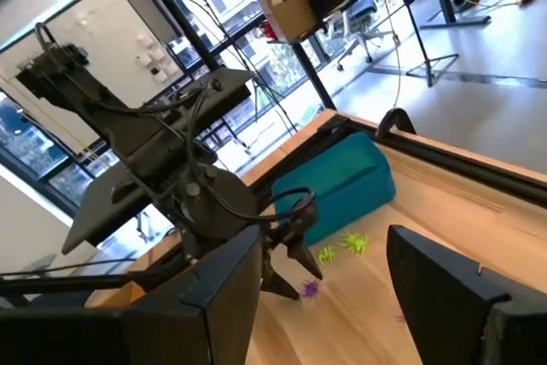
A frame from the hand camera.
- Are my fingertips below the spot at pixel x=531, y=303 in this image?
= no
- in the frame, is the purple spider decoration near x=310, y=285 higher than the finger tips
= no
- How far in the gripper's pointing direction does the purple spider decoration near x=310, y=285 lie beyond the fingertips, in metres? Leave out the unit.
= 0.281
